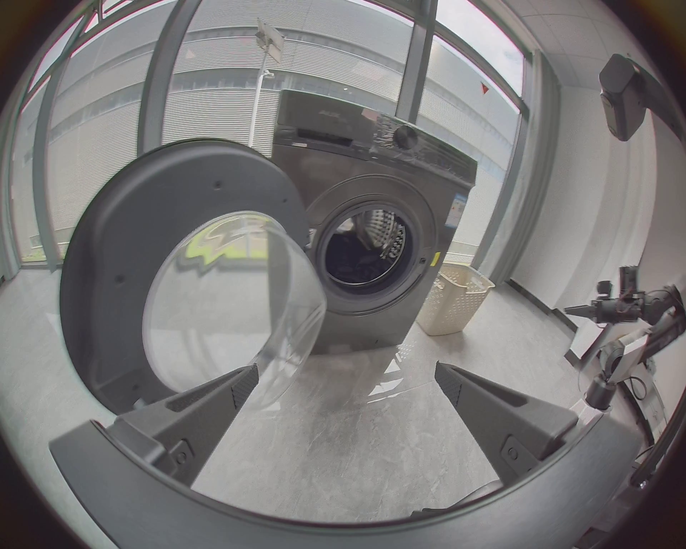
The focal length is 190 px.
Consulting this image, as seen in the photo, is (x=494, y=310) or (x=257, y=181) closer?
(x=257, y=181)

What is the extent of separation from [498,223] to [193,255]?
2.299m

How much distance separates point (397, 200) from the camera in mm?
465

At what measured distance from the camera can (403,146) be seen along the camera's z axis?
37.7 cm

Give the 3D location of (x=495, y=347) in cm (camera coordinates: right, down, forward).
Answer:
(97.9, 47.1, 93.6)

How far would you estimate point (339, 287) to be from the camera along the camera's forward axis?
597 millimetres

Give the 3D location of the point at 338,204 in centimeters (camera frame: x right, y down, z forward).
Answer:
(-1.0, -17.0, 43.5)

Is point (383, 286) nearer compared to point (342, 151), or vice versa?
point (342, 151)

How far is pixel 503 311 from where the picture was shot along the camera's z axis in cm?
135.4

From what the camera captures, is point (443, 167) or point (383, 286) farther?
point (383, 286)

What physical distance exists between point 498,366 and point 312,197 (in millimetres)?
1264

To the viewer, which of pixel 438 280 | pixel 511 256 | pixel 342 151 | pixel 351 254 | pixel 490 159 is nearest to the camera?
pixel 342 151

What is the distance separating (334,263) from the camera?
596 mm

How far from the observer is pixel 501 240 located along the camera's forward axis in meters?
1.535

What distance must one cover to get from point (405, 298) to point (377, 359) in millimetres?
319

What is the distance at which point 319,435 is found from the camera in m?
0.465

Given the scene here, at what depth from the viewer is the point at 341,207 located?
17.34 inches

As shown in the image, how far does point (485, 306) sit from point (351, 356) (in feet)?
4.456

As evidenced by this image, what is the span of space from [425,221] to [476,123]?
4.839 feet

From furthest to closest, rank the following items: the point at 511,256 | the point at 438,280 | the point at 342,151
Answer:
the point at 511,256
the point at 438,280
the point at 342,151

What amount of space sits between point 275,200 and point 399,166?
32.3cm

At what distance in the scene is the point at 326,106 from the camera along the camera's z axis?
0.304 metres

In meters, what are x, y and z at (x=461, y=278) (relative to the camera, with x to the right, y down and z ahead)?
(0.779, 0.030, 1.097)
